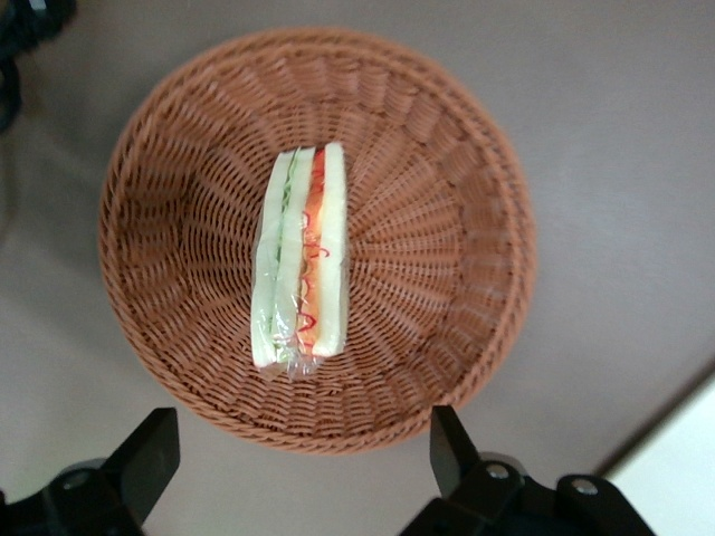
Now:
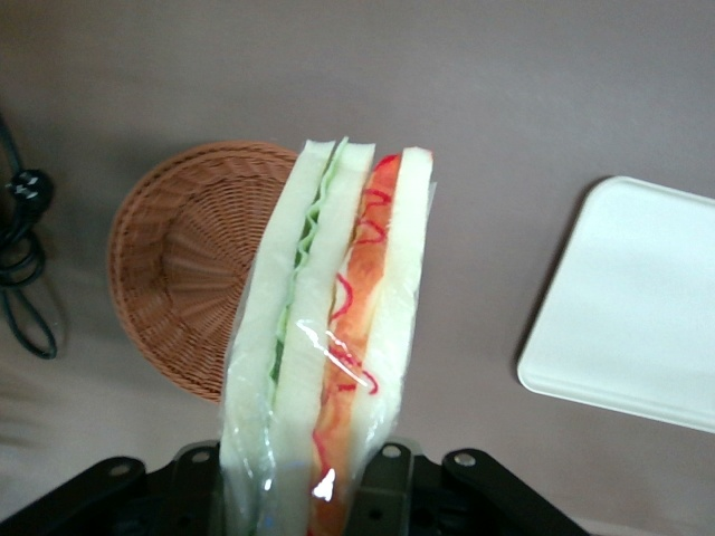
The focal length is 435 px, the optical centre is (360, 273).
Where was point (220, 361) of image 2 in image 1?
[214, 346]
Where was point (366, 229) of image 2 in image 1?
moved
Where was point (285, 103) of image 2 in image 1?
[463, 30]
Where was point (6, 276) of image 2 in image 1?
out of view
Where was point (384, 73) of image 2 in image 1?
[614, 45]
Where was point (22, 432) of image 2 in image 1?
out of view
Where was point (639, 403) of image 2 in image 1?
out of view
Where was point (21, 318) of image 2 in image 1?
out of view
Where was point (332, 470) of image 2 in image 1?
moved
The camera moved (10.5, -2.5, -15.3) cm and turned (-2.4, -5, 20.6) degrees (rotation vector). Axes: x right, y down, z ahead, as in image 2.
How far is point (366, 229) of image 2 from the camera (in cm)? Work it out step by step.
Same point in image 1: it moved, so can't triangulate
Depth by eye ≈ 14.5 cm
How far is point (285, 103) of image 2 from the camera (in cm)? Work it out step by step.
Same point in image 1: (463, 30)
Lens distortion: small
Without the rotation = (463, 30) rotated by (2.4, 5, -20.6) degrees = (406, -27)
Disparity in y = -27 - 103 = -130 px
Pixels from centre = -27 - 273 = -300 px
Depth = (focal length · move down - pixels from centre · move ahead) / disparity = (435 · (-2.5) - (-300) · (-15.3)) / (-130) = (-1087.5 - 4590) / (-130) = -5677.5 / (-130) = 43.7 cm
